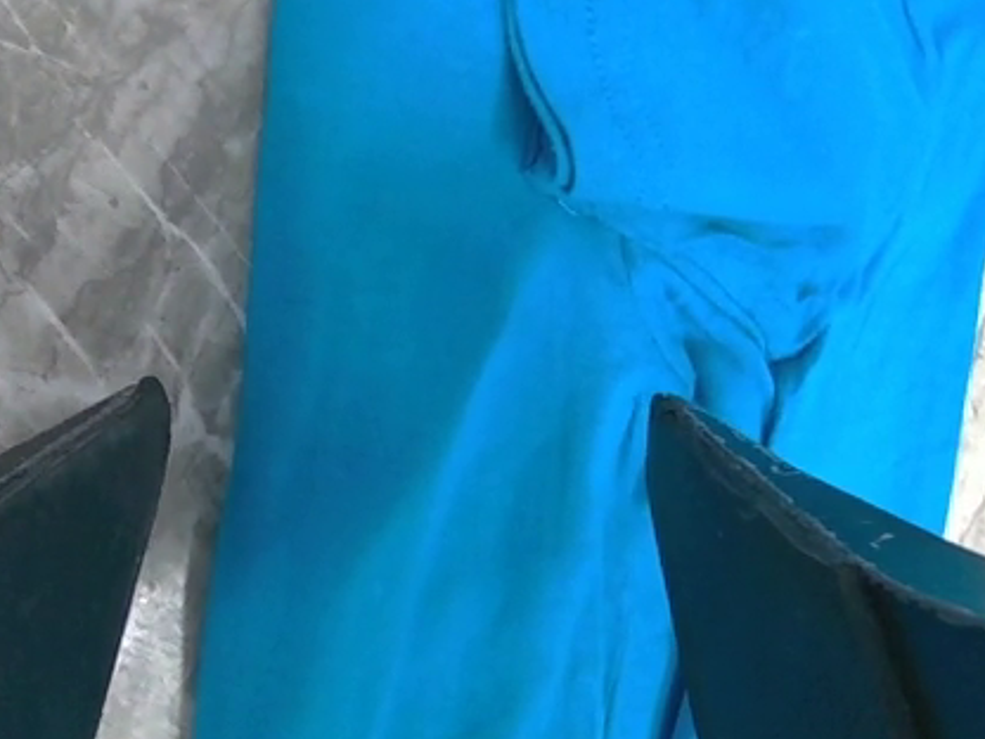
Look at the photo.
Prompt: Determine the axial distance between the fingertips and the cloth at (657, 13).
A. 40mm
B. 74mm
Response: B

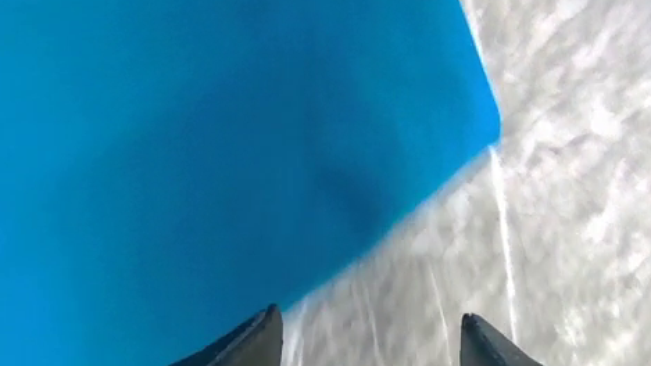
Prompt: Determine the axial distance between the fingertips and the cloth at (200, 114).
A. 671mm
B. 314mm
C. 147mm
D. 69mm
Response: D

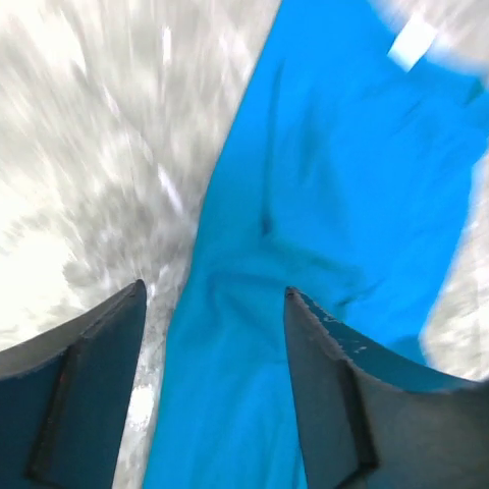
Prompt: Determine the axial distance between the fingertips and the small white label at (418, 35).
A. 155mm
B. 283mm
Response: B

